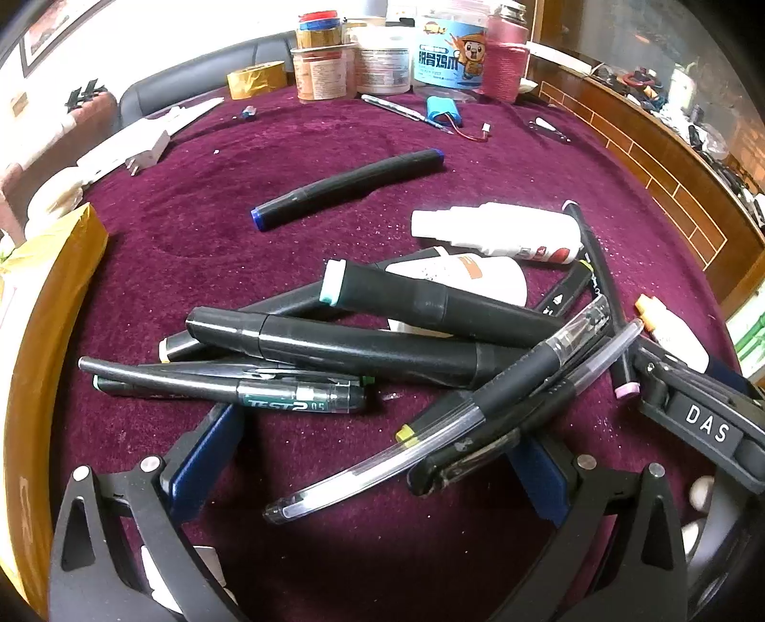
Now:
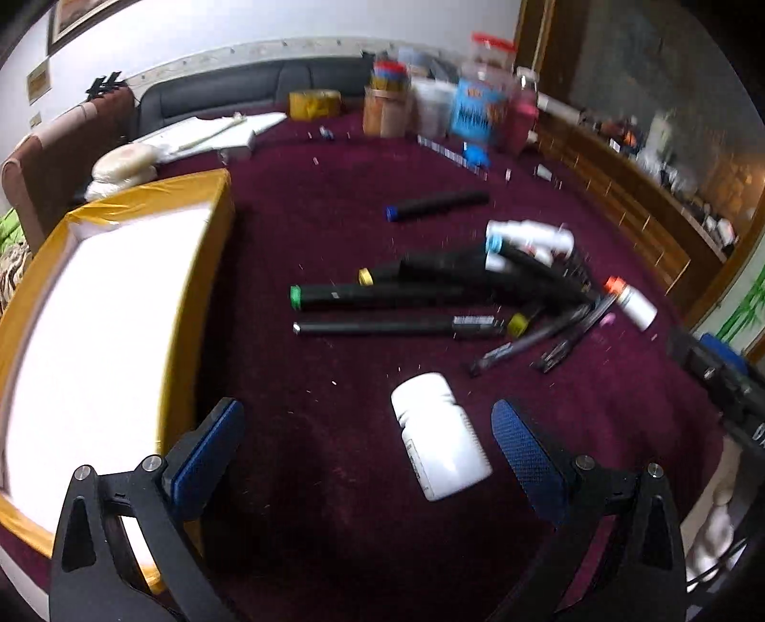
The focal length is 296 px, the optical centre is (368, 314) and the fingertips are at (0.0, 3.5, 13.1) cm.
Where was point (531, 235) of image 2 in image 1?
[495, 231]
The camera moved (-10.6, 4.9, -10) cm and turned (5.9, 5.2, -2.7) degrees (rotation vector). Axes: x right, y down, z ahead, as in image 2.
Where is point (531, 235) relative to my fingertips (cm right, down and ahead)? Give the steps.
Match in image 1: (495, 231)
Lens distortion: too large to triangulate
Depth ≈ 25.2 cm
Right of the camera ≈ 16.2 cm
Down from the camera ≈ -7.8 cm
Offset = (right, down, depth) − fingertips = (16.2, -7.8, 25.2) − (0.0, 3.5, 13.1) = (16.2, -11.3, 12.1) cm
Between the fingers? no
